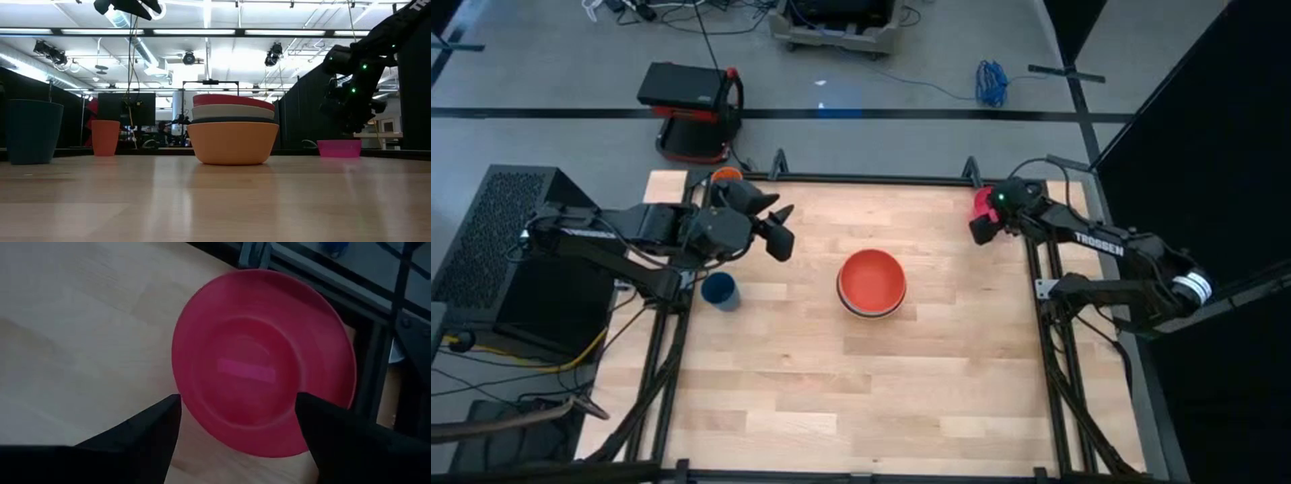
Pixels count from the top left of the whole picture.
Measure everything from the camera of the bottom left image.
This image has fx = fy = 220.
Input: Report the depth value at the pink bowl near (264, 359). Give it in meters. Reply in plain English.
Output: Measured from the camera, the pink bowl near (264, 359) is 0.173 m away.
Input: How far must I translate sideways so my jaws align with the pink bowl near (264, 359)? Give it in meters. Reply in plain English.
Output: To be in line with the pink bowl near (264, 359), the fingertips should slide 0.027 m right.
